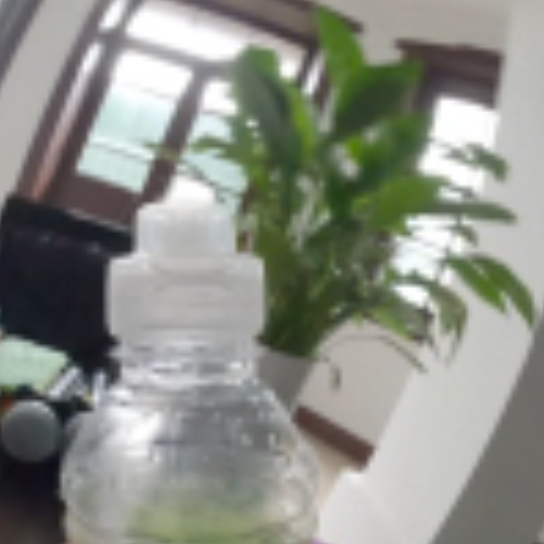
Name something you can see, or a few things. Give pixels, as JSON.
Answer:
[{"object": "windows", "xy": [140, 101]}]

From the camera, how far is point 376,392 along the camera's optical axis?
314.6 cm

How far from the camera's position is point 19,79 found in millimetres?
2963

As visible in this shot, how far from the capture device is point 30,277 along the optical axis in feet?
3.036

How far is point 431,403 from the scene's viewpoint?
117.4 centimetres

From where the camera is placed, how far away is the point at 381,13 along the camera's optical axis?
339.1 cm

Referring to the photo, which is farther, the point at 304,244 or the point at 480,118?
the point at 480,118

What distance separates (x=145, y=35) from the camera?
11.319 ft

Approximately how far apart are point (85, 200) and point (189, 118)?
104.3 centimetres

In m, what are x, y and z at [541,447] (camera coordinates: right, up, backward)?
(0.671, -0.386, -0.965)

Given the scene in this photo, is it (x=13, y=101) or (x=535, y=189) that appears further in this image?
(x=13, y=101)

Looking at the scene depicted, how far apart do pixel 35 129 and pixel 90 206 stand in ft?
2.513

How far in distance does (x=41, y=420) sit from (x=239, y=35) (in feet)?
12.615

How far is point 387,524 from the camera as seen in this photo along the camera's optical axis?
3.571 ft

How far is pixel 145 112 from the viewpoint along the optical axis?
356.2cm

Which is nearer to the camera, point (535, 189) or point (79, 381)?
point (79, 381)

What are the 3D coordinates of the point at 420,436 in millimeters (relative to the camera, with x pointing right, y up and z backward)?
(400, -412, -1161)

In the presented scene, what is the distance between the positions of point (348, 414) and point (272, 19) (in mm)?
3084
